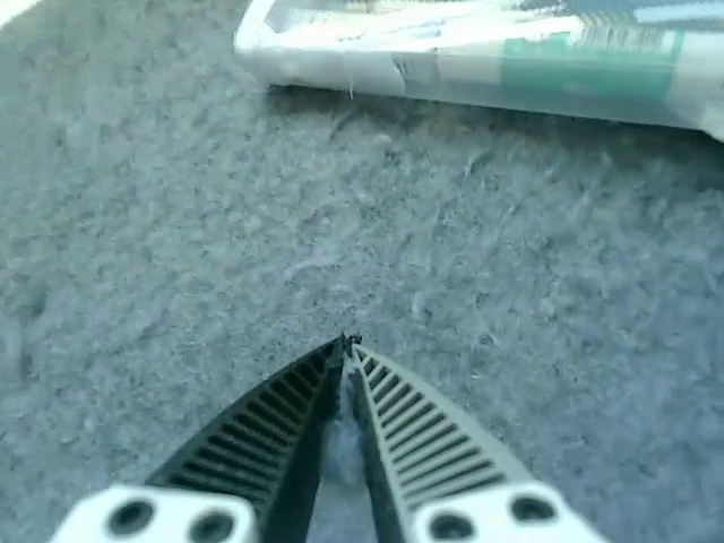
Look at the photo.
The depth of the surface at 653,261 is 15 cm.
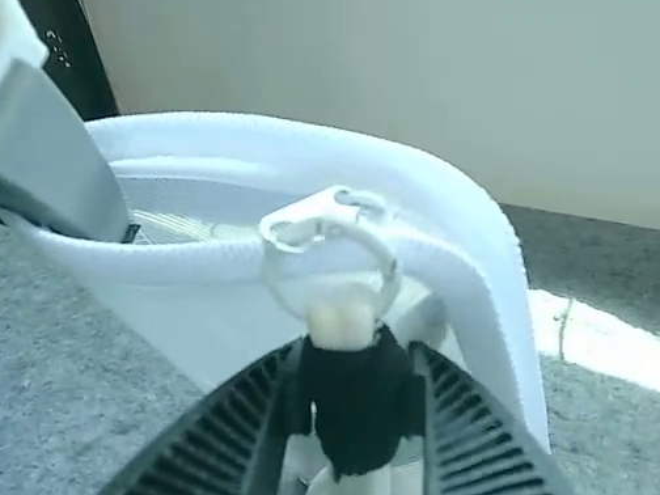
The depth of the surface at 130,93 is 72 cm.
